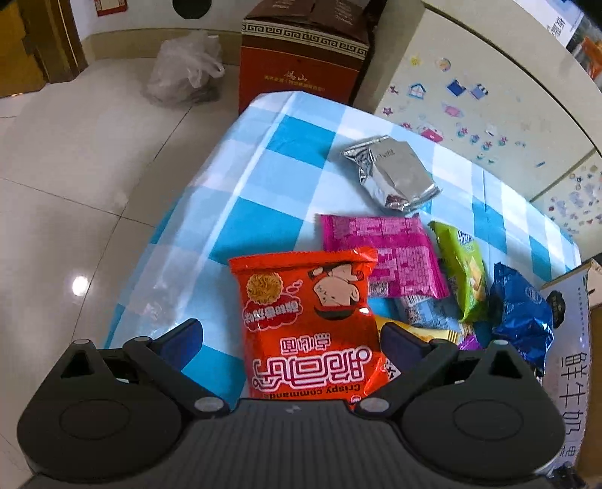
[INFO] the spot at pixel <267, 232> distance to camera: 0.201 meters.
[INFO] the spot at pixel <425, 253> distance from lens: 0.182 meters.
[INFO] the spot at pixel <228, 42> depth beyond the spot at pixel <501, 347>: 0.531 meters.
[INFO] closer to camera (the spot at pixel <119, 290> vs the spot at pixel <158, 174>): The spot at pixel <119, 290>.
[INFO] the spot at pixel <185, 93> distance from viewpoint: 0.534 meters.
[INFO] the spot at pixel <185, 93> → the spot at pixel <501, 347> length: 0.698 meters.
